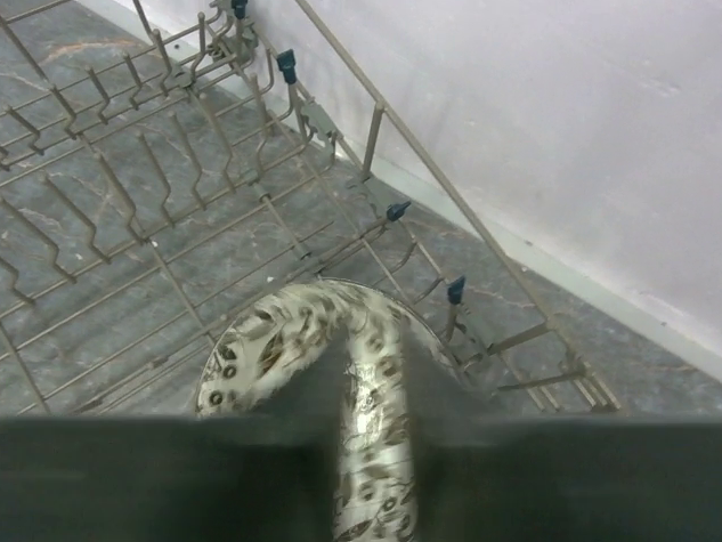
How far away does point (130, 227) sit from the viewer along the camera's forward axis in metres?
0.397

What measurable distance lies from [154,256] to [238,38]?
0.599 ft

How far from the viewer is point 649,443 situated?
0.107 ft

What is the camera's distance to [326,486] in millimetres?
82

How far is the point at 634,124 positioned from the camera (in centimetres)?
29.1

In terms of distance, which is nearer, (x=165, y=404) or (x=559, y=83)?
(x=559, y=83)

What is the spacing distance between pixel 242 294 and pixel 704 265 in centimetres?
34.9

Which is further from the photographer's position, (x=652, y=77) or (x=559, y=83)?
(x=559, y=83)

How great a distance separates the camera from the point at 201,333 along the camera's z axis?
377 millimetres

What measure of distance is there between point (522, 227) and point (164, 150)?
12.53 inches

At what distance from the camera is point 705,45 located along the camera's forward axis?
0.232 meters

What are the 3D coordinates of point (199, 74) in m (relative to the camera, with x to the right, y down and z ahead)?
(-0.142, -0.172, 0.437)

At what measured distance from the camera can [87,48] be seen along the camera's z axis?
45.2 cm

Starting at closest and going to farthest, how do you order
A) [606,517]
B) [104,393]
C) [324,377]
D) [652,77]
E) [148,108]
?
[606,517] < [324,377] < [652,77] < [104,393] < [148,108]

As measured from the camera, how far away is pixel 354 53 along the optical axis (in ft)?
1.221

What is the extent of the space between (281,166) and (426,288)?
163 millimetres

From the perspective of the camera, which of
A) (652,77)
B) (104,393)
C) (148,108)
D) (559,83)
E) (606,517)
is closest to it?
(606,517)

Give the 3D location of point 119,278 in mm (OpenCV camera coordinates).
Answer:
(-187, 6, 388)

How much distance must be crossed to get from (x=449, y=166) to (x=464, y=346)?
0.507 feet

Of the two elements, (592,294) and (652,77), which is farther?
(592,294)

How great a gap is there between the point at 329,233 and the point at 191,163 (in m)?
0.133

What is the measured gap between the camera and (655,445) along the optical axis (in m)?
0.032

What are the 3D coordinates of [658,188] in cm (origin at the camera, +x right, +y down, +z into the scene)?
(19.7, -5.4, 31.8)
